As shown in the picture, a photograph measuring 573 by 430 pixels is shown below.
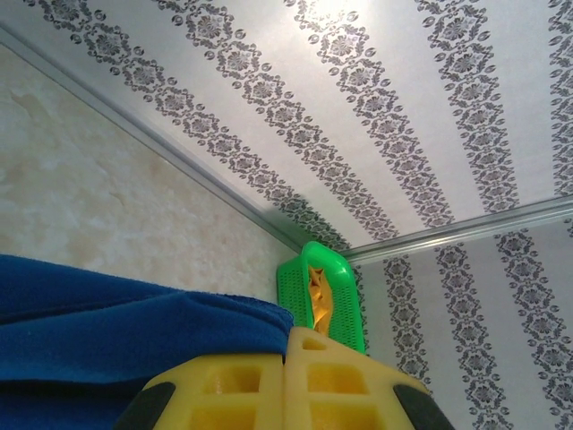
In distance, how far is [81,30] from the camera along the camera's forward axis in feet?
1.51

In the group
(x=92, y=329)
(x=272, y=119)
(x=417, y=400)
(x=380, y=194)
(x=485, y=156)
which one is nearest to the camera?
(x=417, y=400)

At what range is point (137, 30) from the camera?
1.511 feet

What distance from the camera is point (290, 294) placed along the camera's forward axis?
2.439 ft

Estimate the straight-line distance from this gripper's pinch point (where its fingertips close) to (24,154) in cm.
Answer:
45.8

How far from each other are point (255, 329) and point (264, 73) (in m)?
0.50

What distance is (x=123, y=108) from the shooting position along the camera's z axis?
1.839 feet

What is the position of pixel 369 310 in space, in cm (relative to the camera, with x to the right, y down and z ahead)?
(23.1, 24.0, 91.5)

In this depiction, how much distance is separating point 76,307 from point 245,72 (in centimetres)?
48.8

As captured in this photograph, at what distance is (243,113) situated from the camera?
0.58 metres

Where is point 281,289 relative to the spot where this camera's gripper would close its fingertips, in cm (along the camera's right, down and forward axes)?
(0.1, 12.3, 68.1)

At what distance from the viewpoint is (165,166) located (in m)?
0.60

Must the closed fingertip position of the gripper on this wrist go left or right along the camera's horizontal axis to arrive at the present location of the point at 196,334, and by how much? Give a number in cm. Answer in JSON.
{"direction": "left", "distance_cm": 1.8}

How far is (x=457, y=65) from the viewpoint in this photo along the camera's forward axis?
49.9 cm

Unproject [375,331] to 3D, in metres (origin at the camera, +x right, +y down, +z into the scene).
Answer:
(0.238, 0.283, 0.882)

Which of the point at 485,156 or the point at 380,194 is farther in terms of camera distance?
the point at 380,194

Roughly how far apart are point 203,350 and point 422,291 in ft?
2.89

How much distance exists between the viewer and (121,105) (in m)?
0.56

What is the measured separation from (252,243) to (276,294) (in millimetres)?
127

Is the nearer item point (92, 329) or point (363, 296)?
point (92, 329)

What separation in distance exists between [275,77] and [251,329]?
1.653 feet

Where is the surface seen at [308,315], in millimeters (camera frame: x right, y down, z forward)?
(54, 189, 683)

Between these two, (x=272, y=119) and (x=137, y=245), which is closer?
(x=137, y=245)

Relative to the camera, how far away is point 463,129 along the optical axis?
23.67 inches

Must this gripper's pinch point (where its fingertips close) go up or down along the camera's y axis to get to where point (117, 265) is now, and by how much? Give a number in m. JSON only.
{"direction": "down", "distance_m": 0.031}

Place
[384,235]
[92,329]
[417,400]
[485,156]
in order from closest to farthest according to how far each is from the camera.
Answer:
1. [417,400]
2. [92,329]
3. [485,156]
4. [384,235]
